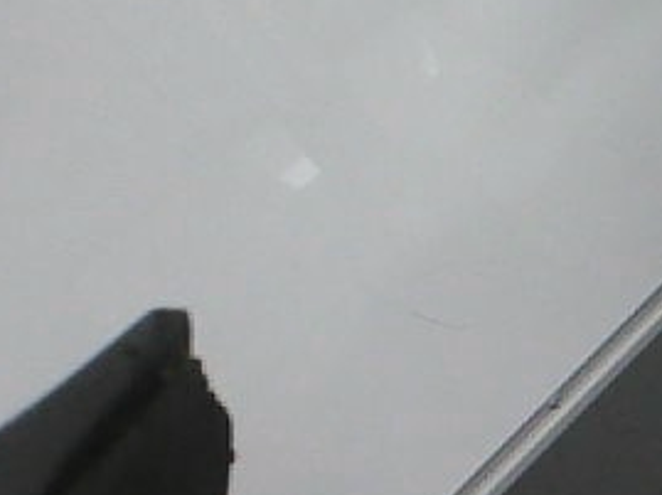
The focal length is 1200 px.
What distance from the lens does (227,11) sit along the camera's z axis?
0.323 m

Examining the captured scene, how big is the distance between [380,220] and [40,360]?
10.6 centimetres

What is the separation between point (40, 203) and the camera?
0.319 metres

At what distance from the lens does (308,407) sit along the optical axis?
1.289 ft

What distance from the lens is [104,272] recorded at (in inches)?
13.24

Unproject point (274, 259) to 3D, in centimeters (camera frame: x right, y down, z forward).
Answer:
(-1.6, 0.3, 36.3)

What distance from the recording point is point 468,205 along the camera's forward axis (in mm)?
393

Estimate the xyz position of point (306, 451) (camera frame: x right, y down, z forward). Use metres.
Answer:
(-0.007, 0.065, 0.400)

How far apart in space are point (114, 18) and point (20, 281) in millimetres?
72

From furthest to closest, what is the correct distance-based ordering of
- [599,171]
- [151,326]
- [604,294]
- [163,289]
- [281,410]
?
[604,294] → [599,171] → [281,410] → [163,289] → [151,326]

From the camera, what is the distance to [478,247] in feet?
1.320

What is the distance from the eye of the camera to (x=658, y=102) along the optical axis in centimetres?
41.8

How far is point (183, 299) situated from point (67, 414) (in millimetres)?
258

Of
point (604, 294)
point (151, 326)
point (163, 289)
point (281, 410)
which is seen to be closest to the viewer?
point (151, 326)

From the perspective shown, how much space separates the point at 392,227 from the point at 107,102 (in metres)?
0.104

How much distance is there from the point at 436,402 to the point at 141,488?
0.329 m

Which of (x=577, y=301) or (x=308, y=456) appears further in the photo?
(x=577, y=301)

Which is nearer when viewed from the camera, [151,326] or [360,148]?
[151,326]

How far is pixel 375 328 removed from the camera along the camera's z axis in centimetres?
39.3

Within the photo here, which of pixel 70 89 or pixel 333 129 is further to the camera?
pixel 333 129

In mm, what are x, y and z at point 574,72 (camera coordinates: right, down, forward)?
(81, -58, 393)

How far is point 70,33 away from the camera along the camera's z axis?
0.305 m

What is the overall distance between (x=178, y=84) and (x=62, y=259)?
54 mm
